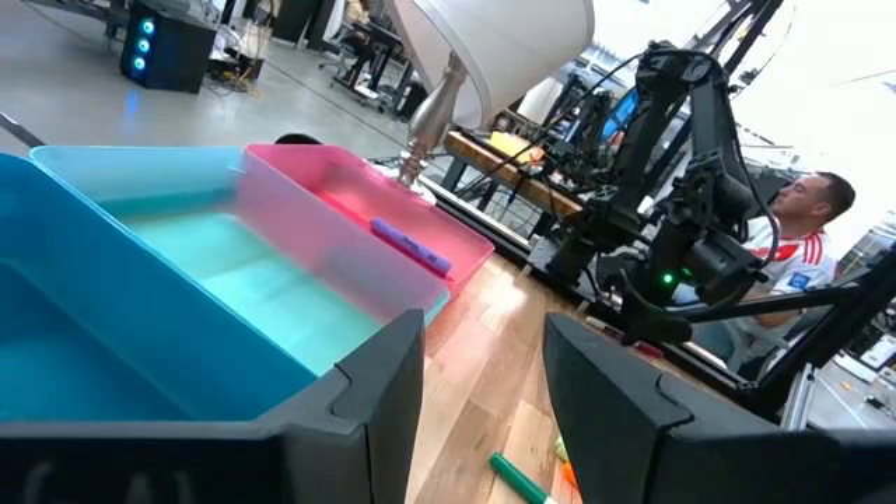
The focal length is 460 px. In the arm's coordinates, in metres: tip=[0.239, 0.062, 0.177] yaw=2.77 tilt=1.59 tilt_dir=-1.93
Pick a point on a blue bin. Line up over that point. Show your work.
Blue bin: at (126, 347)
Spot straight below the gripper: below the image
Error right in the image ~ -0.139 m
Error up in the image ~ 0.130 m
Image right, in the arm's axes = (cos(yaw), sin(yaw)) = (cos(2.77), sin(2.77)) = (-0.932, 0.363)
Image up, in the arm's axes = (-sin(yaw), cos(yaw)) = (-0.363, -0.932)
Move = error right * image right + error up * image up = -0.139 * (-0.932, 0.363) + 0.130 * (-0.363, -0.932) = (0.082, -0.172) m
Goal = tip + move = (0.239, 0.062) + (0.082, -0.172) = (0.321, -0.110) m
Length of the move = sqrt(0.082**2 + (-0.172)**2) = 0.191 m
Lined up to begin with (within 0.02 m)? 0.191 >= 0.02, so no
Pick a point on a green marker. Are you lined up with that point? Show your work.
Green marker: at (521, 483)
Spot straight below the gripper: below the image
Error right in the image ~ 0.128 m
Error up in the image ~ 0.156 m
Image right, in the arm's axes = (cos(yaw), sin(yaw)) = (cos(2.77), sin(2.77)) = (-0.932, 0.363)
Image up, in the arm's axes = (-sin(yaw), cos(yaw)) = (-0.363, -0.932)
Move = error right * image right + error up * image up = 0.128 * (-0.932, 0.363) + 0.156 * (-0.363, -0.932) = (-0.176, -0.099) m
Goal = tip + move = (0.239, 0.062) + (-0.176, -0.099) = (0.063, -0.037) m
Length of the move = sqrt((-0.176)**2 + (-0.099)**2) = 0.202 m
Lined up (within 0.02 m)? 0.202 >= 0.02, so no
